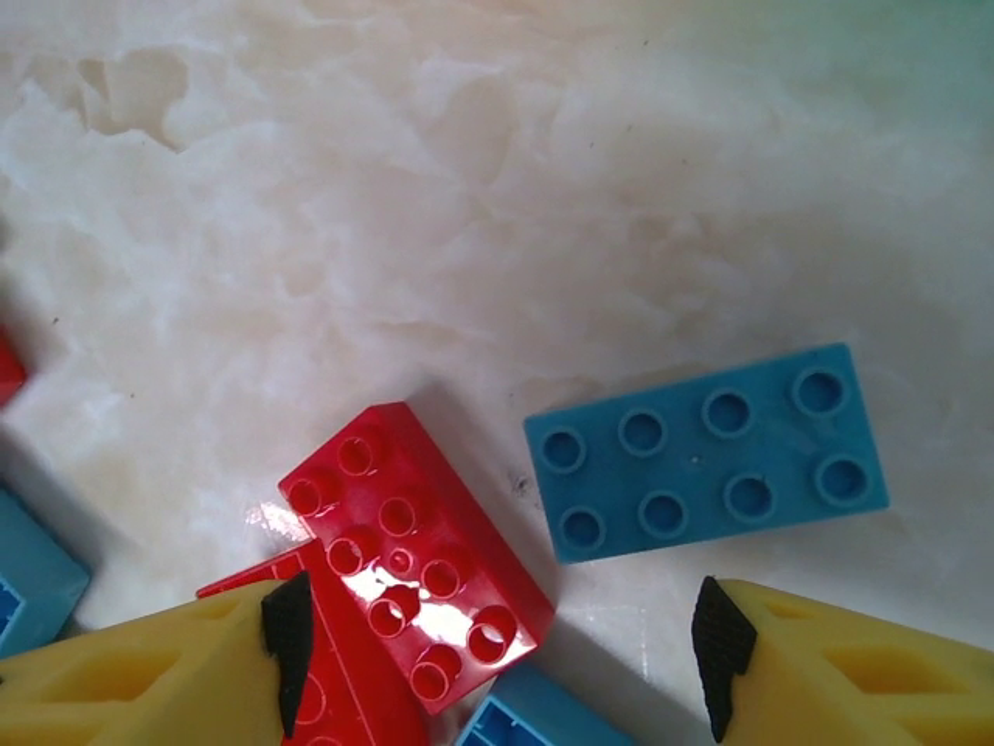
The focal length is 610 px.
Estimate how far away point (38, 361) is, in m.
0.187
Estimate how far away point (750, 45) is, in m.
0.132
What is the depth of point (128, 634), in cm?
7.2
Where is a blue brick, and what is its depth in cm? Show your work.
Position in the image: (757, 446)
Endpoints: (542, 501), (868, 424)
Apparent size = sqrt((868 - 542)**2 + (501 - 424)**2) = 335 px
Real size ~ 6.2 cm
Distance = focal length * real size / apparent size = 610 * 6.2 / 335 = 11.3 cm
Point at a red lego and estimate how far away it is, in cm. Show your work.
Position in the image: (443, 591)
Endpoints: (353, 598), (479, 508)
Apparent size = sqrt((479 - 353)**2 + (598 - 508)**2) = 155 px
Real size ~ 3.6 cm
Distance = focal length * real size / apparent size = 610 * 3.6 / 155 = 14.2 cm
